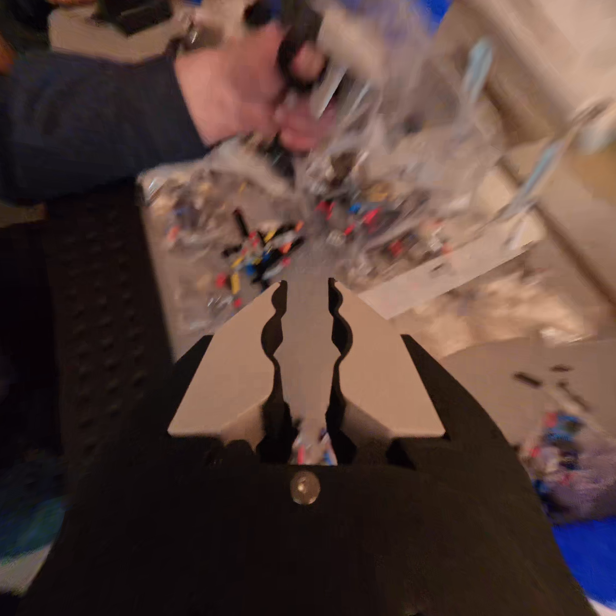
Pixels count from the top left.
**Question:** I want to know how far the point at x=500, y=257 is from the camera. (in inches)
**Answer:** 12.0 inches.

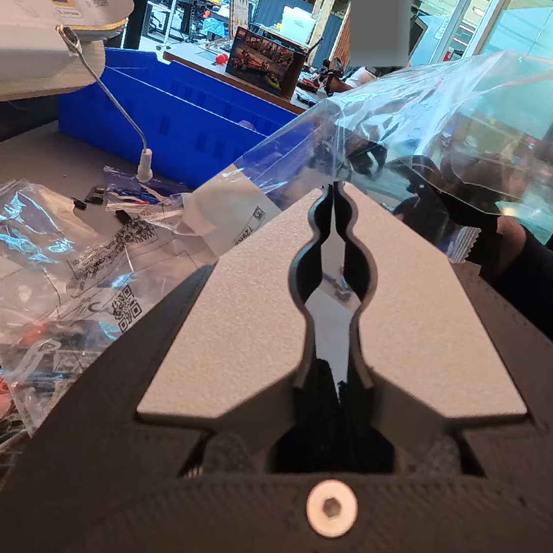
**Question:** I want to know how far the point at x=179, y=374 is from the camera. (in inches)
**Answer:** 3.0 inches.

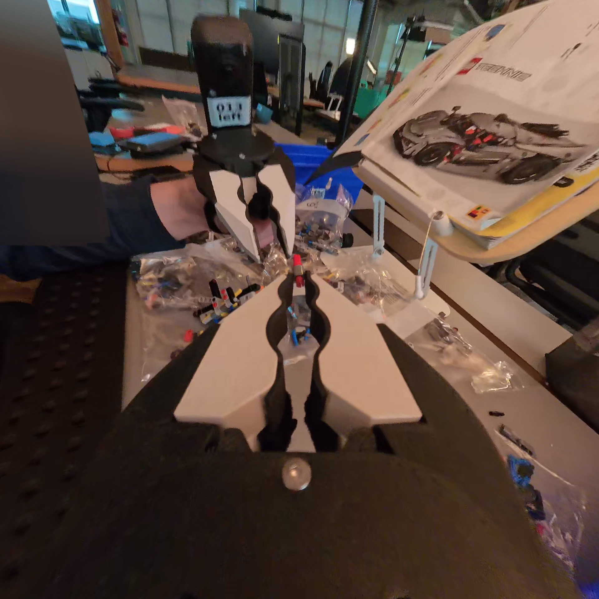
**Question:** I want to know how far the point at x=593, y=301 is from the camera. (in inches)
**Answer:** 36.6 inches.

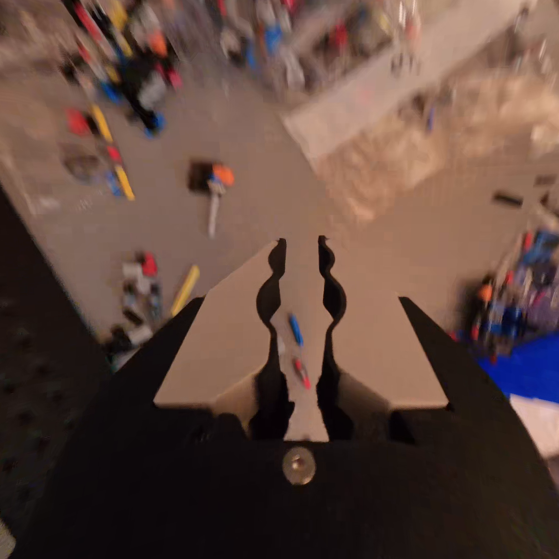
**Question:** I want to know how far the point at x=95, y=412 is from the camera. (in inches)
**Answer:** 2.6 inches.

